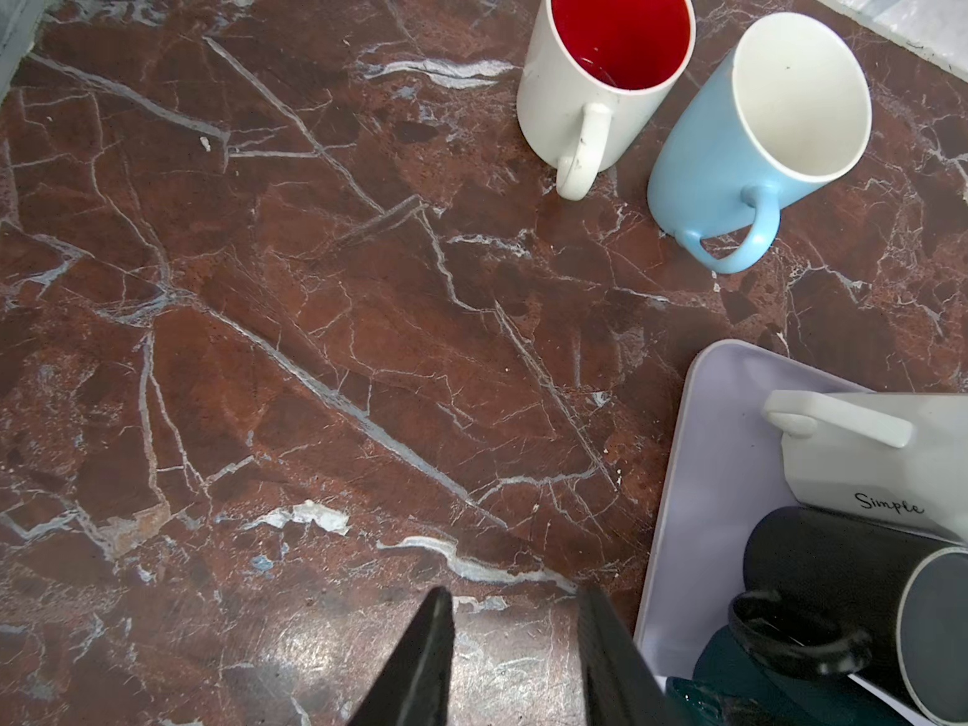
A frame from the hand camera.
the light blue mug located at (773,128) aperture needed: 8 cm
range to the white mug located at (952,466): 21 cm
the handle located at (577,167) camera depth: 23 cm
